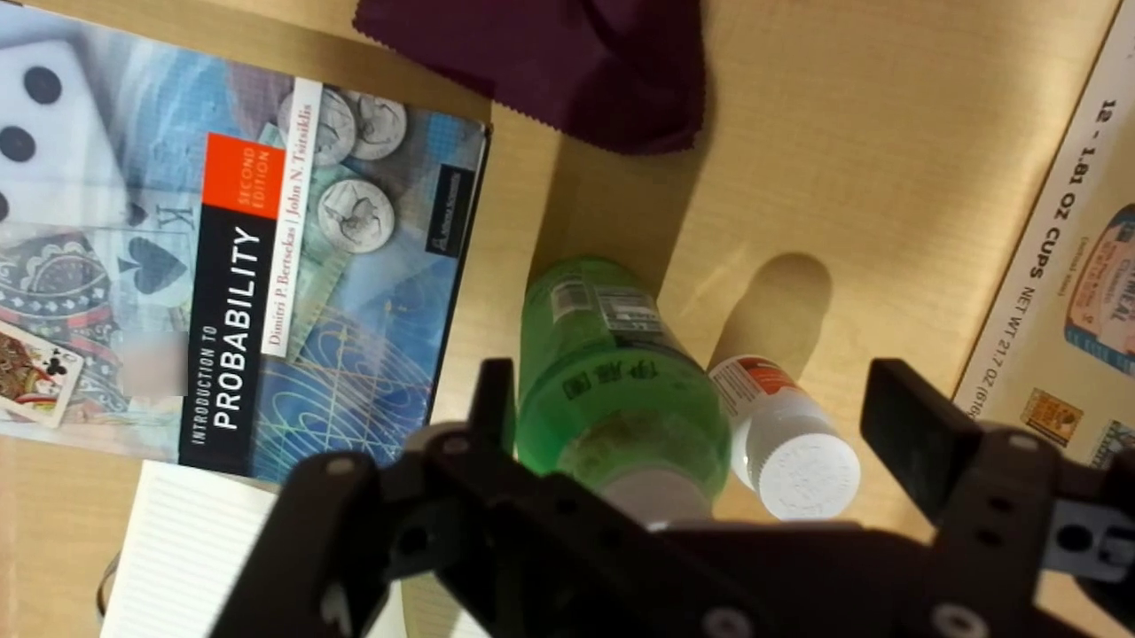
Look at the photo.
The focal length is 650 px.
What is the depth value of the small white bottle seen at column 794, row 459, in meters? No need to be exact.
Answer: The camera is 0.27 m from the small white bottle seen at column 794, row 459.
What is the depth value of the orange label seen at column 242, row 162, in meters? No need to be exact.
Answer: The camera is 0.28 m from the orange label seen at column 242, row 162.
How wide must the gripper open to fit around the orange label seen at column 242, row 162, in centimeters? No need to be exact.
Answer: That'd be about 3 cm.
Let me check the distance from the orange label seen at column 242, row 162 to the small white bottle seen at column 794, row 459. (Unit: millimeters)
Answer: roughly 264 mm
